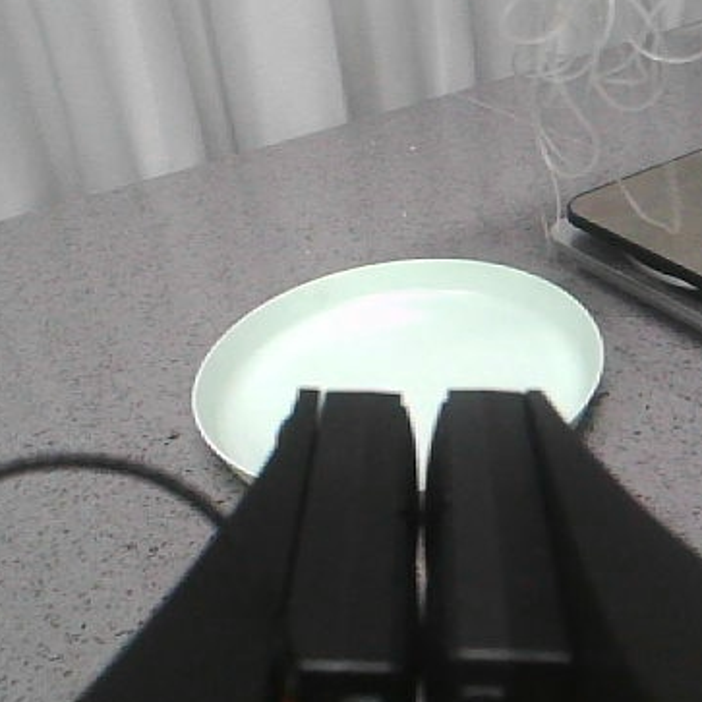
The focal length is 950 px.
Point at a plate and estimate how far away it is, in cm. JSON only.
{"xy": [418, 327], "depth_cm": 48.6}
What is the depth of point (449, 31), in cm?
84.0
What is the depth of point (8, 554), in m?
0.381
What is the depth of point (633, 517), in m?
0.085
